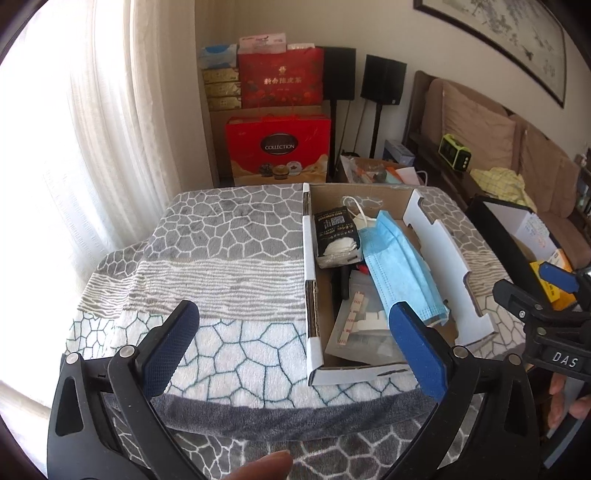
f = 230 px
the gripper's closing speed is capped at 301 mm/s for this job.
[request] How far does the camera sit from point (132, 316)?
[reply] 222 mm
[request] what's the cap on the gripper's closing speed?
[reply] 301 mm/s
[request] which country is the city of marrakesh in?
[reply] morocco
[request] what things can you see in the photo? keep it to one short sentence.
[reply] there's an open cardboard box with a face mask in it, a patterned cover, red boxes, black speakers, a sofa, a curtain and a framed picture.
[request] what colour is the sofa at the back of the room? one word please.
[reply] brown
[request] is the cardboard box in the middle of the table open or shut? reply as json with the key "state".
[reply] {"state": "open"}
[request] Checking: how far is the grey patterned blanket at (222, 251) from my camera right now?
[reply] 306 mm
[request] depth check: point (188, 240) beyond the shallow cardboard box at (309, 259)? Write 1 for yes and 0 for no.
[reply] 1
